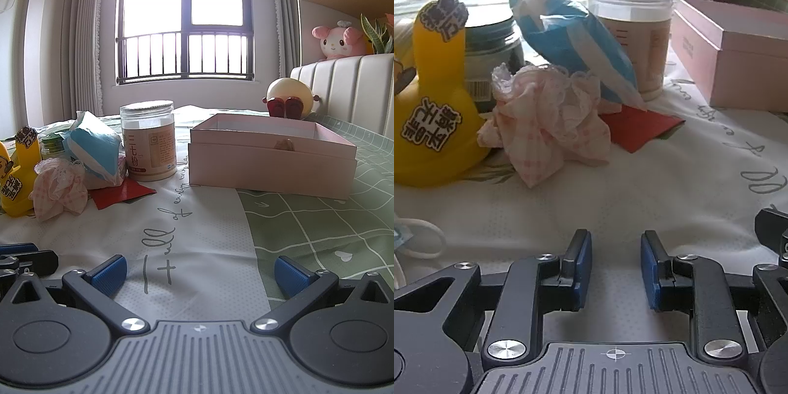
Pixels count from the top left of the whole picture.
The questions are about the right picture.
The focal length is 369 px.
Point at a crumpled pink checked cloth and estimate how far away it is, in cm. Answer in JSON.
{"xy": [549, 120], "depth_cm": 19.2}
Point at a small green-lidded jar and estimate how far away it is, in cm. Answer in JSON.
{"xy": [493, 46], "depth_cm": 24.4}
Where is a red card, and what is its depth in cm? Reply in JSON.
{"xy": [642, 125], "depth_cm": 25.3}
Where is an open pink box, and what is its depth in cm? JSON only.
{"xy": [775, 61], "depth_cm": 28.0}
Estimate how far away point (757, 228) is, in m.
0.168
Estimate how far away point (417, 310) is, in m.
0.073
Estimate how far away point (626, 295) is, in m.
0.141
